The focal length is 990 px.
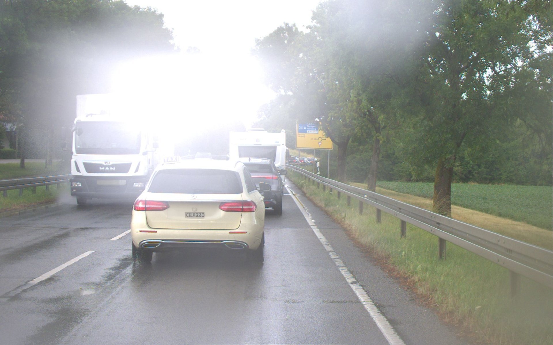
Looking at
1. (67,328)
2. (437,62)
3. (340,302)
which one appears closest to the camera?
(67,328)

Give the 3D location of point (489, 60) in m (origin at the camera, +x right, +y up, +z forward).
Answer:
(5.70, 2.87, 26.16)

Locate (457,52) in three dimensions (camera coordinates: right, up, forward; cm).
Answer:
(547, 347, 2956)

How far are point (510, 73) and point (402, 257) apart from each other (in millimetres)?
14989

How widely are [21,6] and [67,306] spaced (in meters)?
41.7

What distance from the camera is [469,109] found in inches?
1081

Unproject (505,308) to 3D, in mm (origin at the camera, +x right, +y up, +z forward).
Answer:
(2142, -1286, 9168)

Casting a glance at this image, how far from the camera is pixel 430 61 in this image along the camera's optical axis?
26.8 m

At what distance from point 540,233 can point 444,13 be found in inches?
432

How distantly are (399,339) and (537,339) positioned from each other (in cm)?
129

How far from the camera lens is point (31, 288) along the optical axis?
36.4ft

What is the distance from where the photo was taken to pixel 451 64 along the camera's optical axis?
27286 mm

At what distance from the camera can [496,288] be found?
1100 cm

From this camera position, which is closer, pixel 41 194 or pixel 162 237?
pixel 162 237

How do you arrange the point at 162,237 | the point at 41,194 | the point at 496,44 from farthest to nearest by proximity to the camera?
the point at 41,194 → the point at 496,44 → the point at 162,237

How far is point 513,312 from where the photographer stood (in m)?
8.79

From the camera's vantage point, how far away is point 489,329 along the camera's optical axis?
814 cm

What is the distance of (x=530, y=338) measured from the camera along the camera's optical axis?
304 inches

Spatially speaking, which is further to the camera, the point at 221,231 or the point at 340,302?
the point at 221,231

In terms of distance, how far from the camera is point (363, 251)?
1608cm

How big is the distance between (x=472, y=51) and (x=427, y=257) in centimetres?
1353

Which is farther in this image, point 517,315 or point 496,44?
point 496,44

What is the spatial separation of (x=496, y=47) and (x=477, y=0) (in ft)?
5.52
